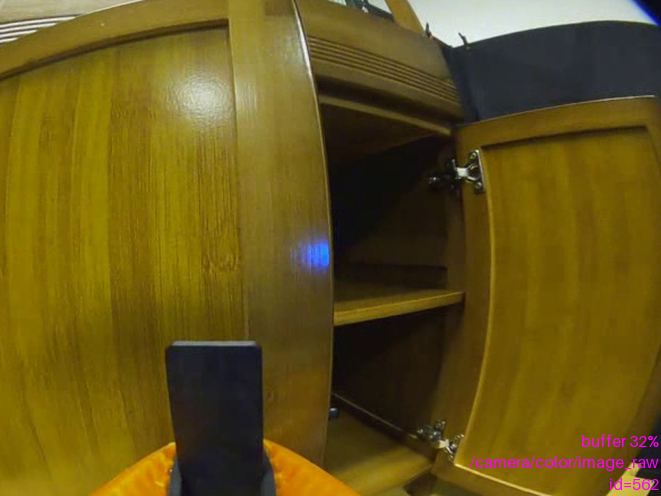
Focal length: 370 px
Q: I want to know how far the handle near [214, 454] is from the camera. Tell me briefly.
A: Estimated at 9.8 centimetres.
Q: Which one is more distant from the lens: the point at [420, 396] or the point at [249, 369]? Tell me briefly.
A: Farther: the point at [420, 396]
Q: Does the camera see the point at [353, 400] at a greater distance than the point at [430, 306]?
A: Yes
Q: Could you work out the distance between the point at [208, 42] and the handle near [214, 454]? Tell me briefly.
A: Best guess: 20.4 centimetres.
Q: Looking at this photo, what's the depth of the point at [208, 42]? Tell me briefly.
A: The depth is 14.7 centimetres.
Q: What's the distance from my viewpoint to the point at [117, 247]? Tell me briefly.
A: Estimated at 13.2 centimetres.
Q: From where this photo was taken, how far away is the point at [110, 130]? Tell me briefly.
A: The depth is 13.3 centimetres.
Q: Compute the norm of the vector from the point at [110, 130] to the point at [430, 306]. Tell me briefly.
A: My estimate is 35.7 centimetres.
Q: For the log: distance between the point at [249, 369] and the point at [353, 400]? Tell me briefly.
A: Around 57.3 centimetres.
